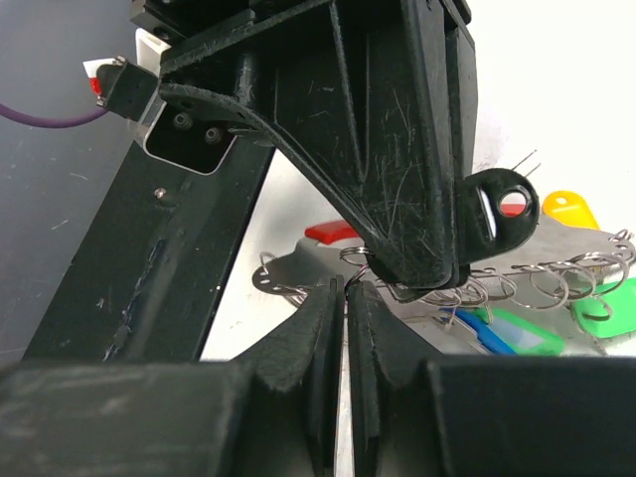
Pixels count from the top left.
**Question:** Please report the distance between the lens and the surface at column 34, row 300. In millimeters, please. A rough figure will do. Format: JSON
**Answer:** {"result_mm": 327}

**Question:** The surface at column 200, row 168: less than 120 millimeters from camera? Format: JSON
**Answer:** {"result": false}

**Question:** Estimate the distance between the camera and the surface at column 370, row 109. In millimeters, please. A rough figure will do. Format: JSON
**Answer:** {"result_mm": 120}

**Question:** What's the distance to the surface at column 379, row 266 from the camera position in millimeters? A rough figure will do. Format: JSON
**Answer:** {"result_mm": 118}

